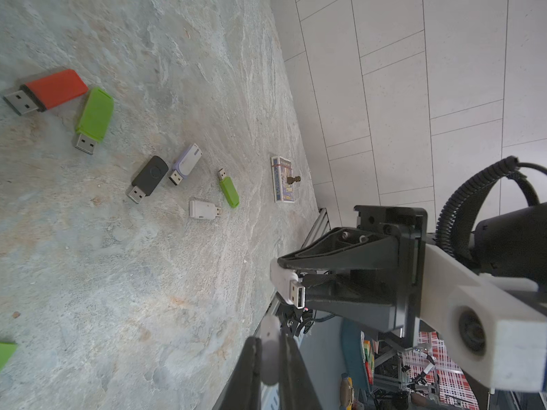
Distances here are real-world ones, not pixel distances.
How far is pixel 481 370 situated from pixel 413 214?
0.306 feet

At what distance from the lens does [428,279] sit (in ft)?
0.499

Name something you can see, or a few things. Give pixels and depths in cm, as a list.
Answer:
- drive (290, 287): 14.6 cm
- card box (281, 179): 45.8 cm
- small white cover (270, 349): 8.2 cm

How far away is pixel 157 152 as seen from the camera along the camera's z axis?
244 millimetres

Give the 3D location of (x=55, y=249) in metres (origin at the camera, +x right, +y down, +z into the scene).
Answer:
(-0.155, 0.030, 0.162)

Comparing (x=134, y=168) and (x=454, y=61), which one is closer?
(x=134, y=168)

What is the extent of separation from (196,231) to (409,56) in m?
0.583

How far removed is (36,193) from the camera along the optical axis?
0.157m

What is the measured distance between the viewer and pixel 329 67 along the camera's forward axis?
59.2cm

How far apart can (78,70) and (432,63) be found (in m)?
0.634

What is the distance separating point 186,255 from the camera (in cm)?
25.9

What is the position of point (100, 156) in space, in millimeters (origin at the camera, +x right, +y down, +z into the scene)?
(-146, -38, 196)

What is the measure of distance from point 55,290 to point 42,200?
0.198 ft

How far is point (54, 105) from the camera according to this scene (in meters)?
0.170

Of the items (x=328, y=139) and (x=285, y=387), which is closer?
(x=285, y=387)

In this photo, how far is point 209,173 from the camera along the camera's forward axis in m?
0.309

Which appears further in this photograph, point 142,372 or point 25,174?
point 142,372

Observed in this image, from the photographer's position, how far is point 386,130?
598 mm
